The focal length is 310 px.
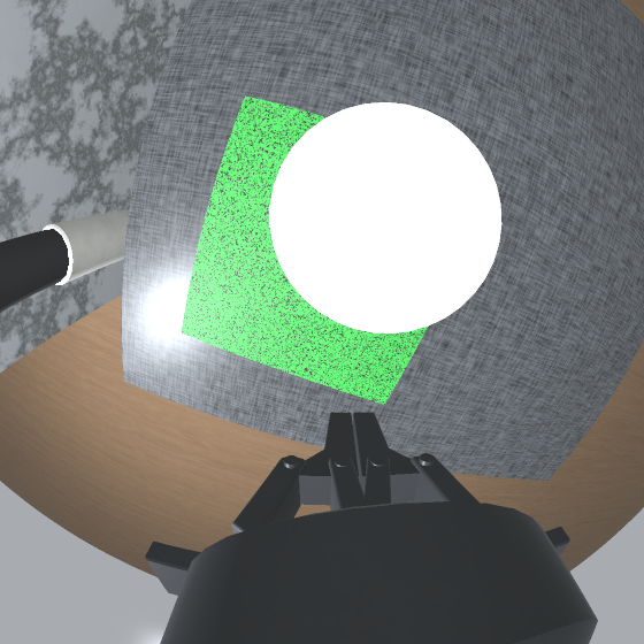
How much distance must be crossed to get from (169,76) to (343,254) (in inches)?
11.66

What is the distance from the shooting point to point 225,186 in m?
0.304

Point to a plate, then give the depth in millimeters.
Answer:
(385, 217), 305 millimeters

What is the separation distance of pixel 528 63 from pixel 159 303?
0.541 metres

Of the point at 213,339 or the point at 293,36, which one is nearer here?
the point at 293,36

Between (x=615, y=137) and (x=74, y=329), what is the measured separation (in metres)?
2.002

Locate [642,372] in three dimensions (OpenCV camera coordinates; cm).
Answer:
(195.3, 30.5, 118.6)

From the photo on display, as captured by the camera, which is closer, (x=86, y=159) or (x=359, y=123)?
(x=359, y=123)

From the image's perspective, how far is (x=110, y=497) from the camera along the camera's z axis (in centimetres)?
190.5

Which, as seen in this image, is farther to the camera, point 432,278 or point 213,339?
point 213,339

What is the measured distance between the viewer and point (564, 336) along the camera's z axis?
0.345 m

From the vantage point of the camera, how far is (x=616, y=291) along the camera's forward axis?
31.2 centimetres

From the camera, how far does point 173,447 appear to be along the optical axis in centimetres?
153.6

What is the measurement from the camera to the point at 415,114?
9.80 inches

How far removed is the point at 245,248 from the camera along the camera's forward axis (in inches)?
12.99

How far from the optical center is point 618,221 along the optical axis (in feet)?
0.903

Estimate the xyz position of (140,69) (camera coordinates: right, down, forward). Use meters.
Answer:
(-0.354, -0.493, 0.400)

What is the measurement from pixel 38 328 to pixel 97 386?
131.3 cm
